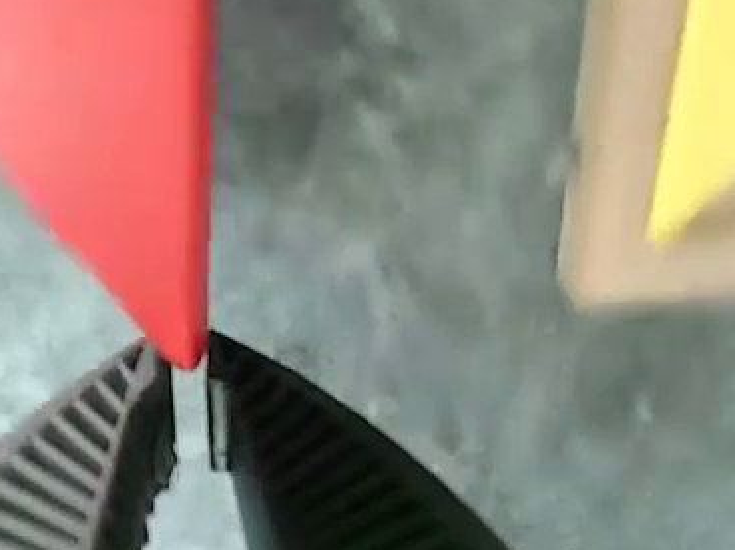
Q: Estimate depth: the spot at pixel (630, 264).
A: Approximately 14.4 cm
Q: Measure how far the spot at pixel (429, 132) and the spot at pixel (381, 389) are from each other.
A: Approximately 4.9 cm
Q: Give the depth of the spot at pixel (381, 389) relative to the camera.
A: Approximately 16.5 cm
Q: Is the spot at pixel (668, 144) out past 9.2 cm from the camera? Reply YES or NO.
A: YES
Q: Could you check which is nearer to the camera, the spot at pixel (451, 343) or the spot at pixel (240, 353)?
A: The spot at pixel (240, 353)
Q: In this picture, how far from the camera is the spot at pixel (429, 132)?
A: Approximately 14.1 cm
